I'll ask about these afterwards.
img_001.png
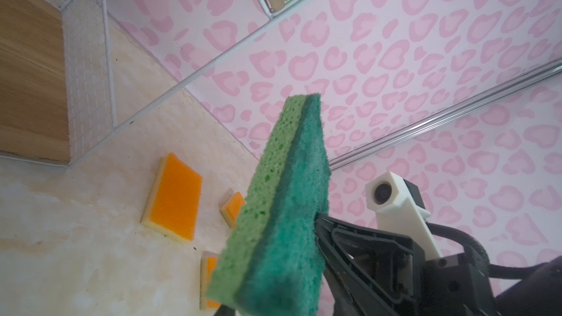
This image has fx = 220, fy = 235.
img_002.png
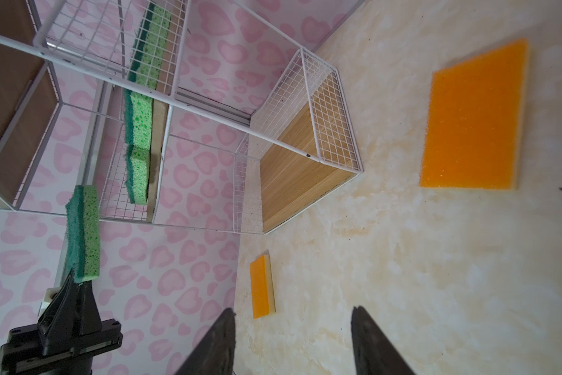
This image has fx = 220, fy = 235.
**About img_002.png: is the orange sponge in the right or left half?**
right

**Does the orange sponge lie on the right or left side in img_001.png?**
left

